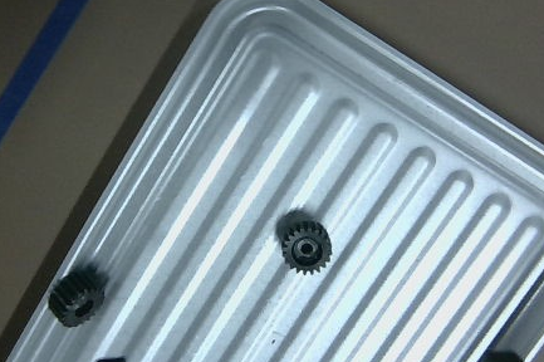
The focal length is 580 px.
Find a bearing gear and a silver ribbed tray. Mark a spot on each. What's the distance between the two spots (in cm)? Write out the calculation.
Bearing gear: pixel (304, 241), depth ≈ 25.0 cm
Silver ribbed tray: pixel (470, 235), depth ≈ 26.0 cm
Difference across the image ≈ 7.5 cm
Depth difference = 26.0 - 25.0 = 1.0 cm
Total distance = √(difference across the image² + depth difference²) = √(7.5² + 1.0²) = 7.6 cm
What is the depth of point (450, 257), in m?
0.262
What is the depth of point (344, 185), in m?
0.255
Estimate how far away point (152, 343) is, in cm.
26.7
